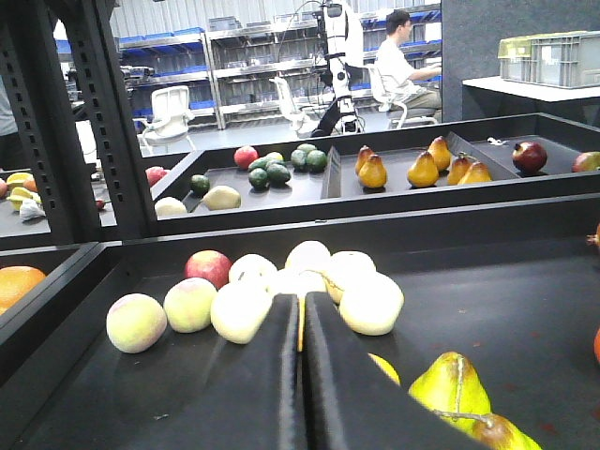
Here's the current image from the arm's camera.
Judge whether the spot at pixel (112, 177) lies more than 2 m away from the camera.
no
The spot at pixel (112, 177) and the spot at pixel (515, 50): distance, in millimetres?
2310 mm
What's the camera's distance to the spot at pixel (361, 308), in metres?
0.585 m
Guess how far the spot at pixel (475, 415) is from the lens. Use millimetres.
349 mm
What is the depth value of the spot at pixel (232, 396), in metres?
0.071 m
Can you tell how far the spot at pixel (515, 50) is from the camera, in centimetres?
244.2 cm
